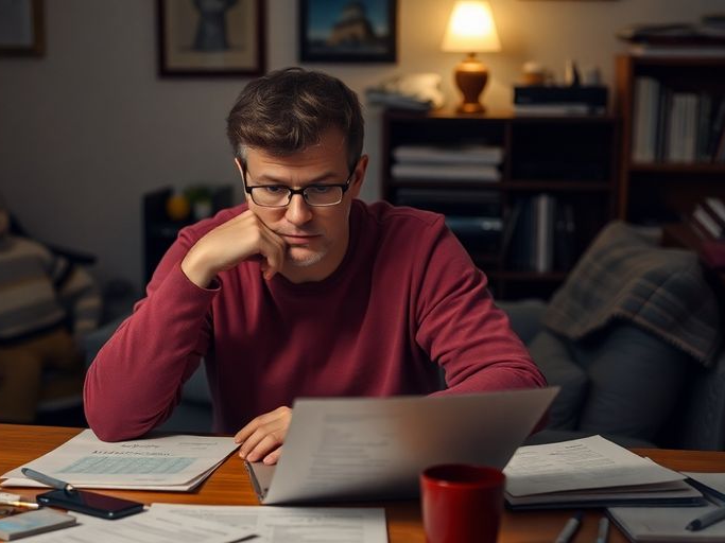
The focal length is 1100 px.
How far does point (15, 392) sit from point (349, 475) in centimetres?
255

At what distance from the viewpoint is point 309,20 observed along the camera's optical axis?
158 inches

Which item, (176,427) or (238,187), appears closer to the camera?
(176,427)

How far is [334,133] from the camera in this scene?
1.57 metres

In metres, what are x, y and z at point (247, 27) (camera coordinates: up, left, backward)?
(0.90, 0.42, -4.05)

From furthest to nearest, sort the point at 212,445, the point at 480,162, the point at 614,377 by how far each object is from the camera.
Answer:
1. the point at 480,162
2. the point at 614,377
3. the point at 212,445

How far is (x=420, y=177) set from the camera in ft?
12.2

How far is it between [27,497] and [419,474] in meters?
0.44

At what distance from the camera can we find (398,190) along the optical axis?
3.79 meters

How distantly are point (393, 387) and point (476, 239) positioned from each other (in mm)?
2111

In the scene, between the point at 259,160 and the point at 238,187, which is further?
the point at 238,187

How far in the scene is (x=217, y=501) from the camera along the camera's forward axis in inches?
49.4

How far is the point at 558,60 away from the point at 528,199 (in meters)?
0.53

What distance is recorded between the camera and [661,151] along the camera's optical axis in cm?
369

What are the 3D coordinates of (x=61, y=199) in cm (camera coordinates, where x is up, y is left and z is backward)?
(28, 118, -426)

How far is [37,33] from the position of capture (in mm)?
4109

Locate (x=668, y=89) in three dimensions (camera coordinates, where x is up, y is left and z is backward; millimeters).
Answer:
(594, -996, -3673)

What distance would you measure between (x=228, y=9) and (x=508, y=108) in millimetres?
1087

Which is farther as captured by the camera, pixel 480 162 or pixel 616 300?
pixel 480 162

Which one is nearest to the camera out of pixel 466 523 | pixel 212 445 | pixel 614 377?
pixel 466 523

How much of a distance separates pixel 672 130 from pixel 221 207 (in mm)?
1604

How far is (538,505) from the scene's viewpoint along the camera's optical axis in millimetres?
1247

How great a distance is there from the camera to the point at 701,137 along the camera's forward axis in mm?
3656
